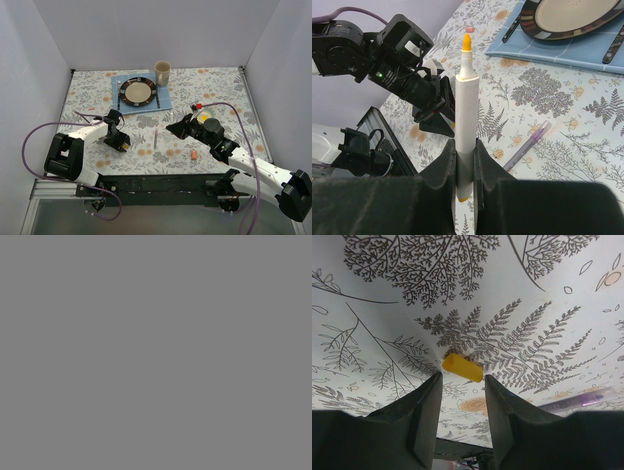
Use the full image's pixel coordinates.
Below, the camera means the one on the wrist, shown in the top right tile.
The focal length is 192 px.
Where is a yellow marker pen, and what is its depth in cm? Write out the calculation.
Pixel: (466, 112)
Endpoints: (455, 117), (476, 117)
Size in the image = 476 - 455 = 21 px
Actual size ≈ 1.2 cm
Distance from the camera = focal length × actual size / size in the image = 192 × 1.2 / 21 = 11.0 cm
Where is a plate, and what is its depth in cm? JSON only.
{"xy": [575, 15], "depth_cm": 37.8}
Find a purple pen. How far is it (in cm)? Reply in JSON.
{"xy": [527, 145], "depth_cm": 32.2}
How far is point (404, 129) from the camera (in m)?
0.55
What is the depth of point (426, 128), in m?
0.39
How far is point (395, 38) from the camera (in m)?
0.29
